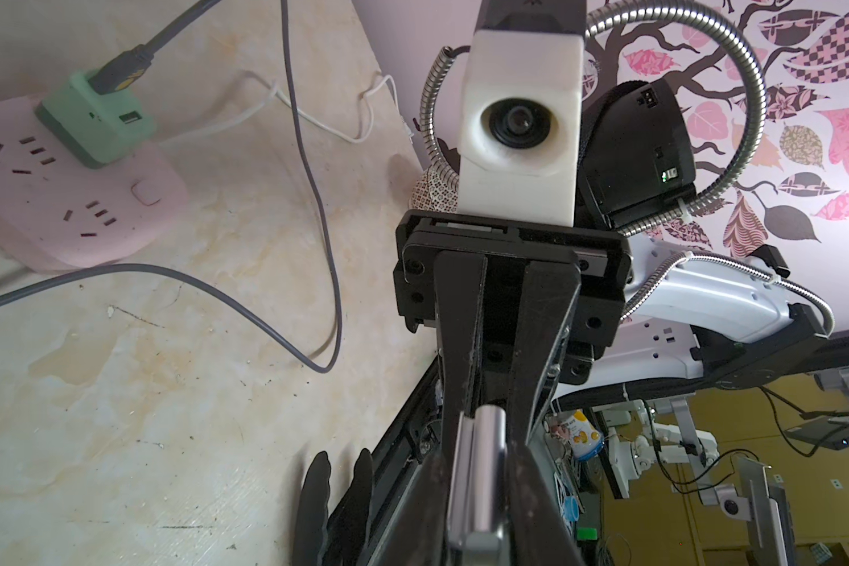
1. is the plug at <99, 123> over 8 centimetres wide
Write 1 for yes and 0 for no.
0
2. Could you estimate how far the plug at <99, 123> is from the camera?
22 centimetres
